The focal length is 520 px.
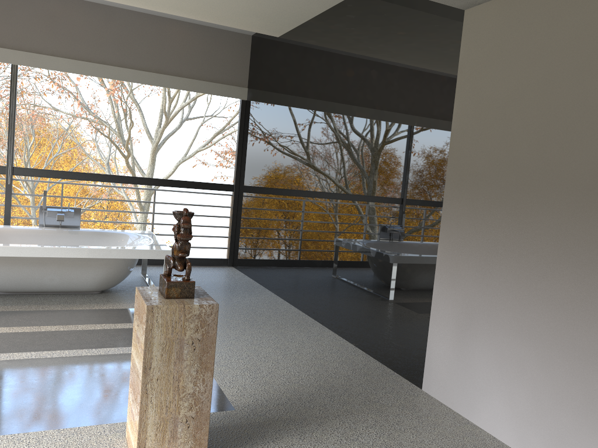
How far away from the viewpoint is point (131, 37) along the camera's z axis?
6.02m

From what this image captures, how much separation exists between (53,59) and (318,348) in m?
4.36

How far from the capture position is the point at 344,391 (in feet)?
10.1

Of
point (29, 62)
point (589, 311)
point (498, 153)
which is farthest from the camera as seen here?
point (29, 62)

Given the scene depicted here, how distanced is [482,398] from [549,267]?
832mm

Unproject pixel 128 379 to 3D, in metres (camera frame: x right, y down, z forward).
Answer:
(-0.98, 0.93, 2.98)

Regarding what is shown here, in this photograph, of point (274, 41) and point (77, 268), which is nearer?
point (77, 268)

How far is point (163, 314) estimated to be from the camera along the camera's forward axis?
2.03 metres

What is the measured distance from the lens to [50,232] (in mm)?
5225

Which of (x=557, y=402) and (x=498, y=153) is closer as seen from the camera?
(x=557, y=402)

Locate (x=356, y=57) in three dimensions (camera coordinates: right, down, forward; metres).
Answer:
(0.46, -1.30, 4.17)

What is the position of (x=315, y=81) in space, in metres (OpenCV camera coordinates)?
(0.15, -1.29, 4.85)

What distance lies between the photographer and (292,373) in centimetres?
330

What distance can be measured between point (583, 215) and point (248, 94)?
16.3 ft

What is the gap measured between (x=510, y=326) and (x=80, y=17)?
5.49m

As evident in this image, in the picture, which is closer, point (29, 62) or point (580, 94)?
point (580, 94)

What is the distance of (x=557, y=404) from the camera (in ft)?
7.74

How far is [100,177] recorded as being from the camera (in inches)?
239

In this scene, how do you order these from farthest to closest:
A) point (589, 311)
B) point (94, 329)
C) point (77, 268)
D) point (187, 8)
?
point (187, 8) > point (77, 268) > point (94, 329) > point (589, 311)

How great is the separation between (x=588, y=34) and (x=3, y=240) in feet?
16.6

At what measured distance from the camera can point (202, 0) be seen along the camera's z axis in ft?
15.6

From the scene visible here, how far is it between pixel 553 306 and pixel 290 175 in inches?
127

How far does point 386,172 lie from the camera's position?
3704mm
